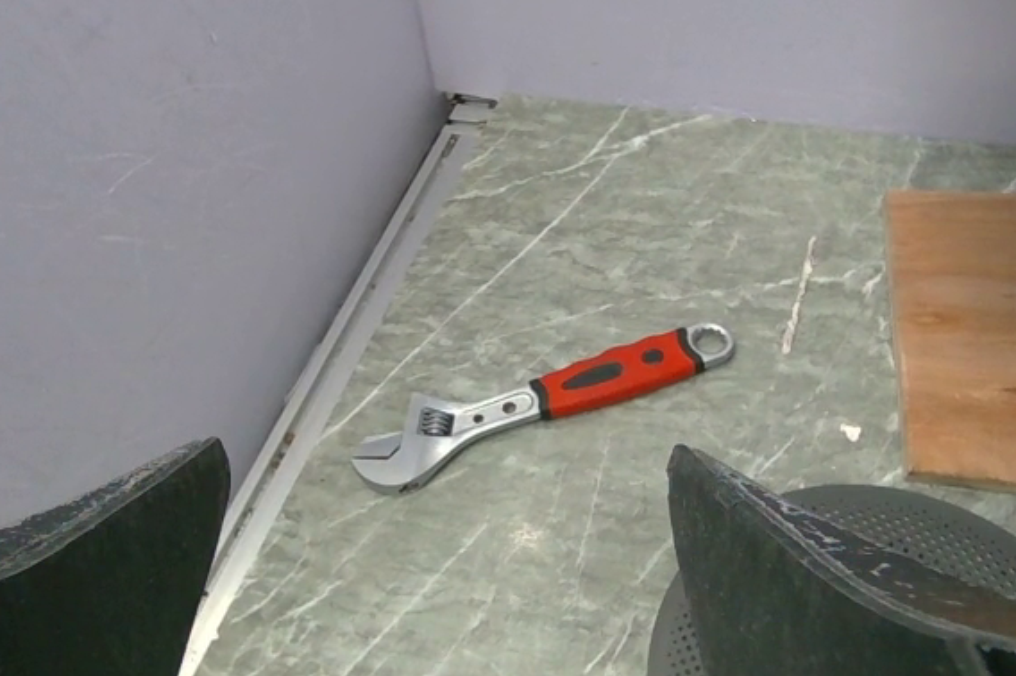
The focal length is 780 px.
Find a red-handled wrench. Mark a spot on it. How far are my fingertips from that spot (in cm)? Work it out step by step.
Where the fingertips would meet: at (443, 460), depth ≈ 14.9 cm
Red-handled wrench: at (401, 458), depth ≈ 48.5 cm
Ahead = object depth - fingertip depth = 48.5 - 14.9 = 33.6 cm
Right of the fingertips ≈ -4.0 cm
Down from the fingertips ≈ 3.8 cm
Distance = sqrt(ahead^2 + right^2 + down^2) = sqrt(33.6^2 + (-4.0)^2 + 3.8^2) = 34.0 cm
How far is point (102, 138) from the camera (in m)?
0.39
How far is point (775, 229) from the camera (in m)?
0.55
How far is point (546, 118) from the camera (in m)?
0.66
